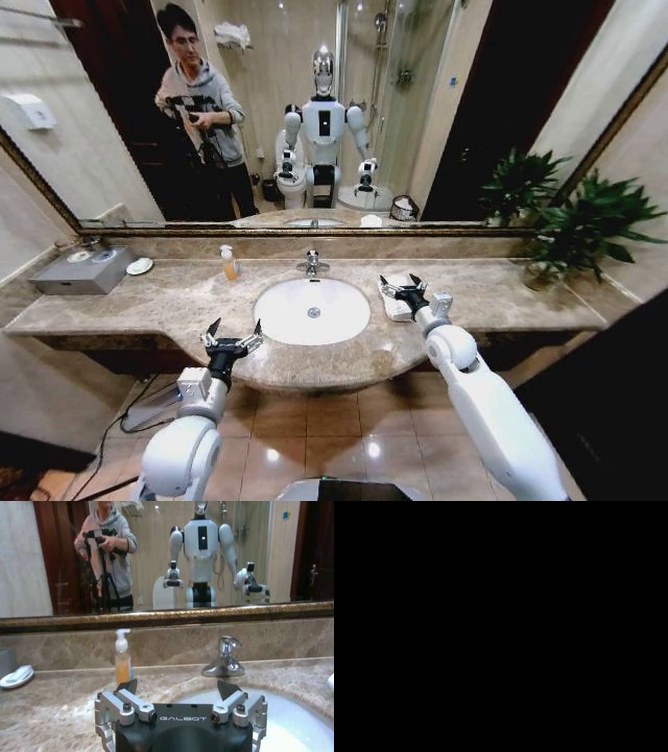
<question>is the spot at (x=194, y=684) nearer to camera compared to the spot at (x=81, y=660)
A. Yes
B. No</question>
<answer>A. Yes</answer>
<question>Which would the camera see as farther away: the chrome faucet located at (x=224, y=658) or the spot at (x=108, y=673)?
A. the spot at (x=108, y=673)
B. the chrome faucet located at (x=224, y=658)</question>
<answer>A. the spot at (x=108, y=673)</answer>
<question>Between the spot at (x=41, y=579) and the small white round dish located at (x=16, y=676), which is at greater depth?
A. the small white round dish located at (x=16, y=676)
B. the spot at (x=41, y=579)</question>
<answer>B. the spot at (x=41, y=579)</answer>
